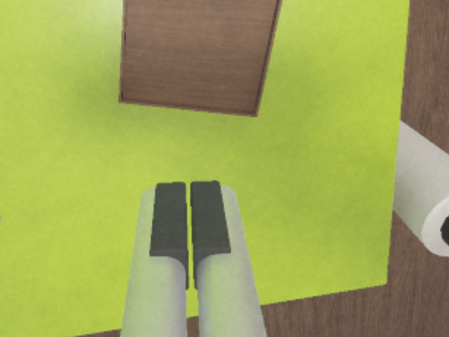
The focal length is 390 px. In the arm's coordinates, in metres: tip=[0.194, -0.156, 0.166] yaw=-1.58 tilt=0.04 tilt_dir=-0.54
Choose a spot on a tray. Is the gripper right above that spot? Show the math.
Tray: pixel (196, 32)
Where the gripper would land: (177, 47)
Error right in the image ~ 0.016 m
Error up in the image ~ 0.011 m
Image right, in the arm's axes = (cos(yaw), sin(yaw)) = (cos(-1.58), sin(-1.58)) = (-0.009, -1.000)
Image up, in the arm's axes = (-sin(yaw), cos(yaw)) = (1.000, -0.009)
Move = error right * image right + error up * image up = 0.016 * (-0.009, -1.000) + 0.011 * (1.000, -0.009) = (0.011, -0.016) m
New position = tip + move = (0.194, -0.156) + (0.011, -0.016) = (0.205, -0.172) m
Length of the move = sqrt(0.011**2 + (-0.016)**2) = 0.019 m
Lined up (within 0.02 m)? 0.019 < 0.02, so yes
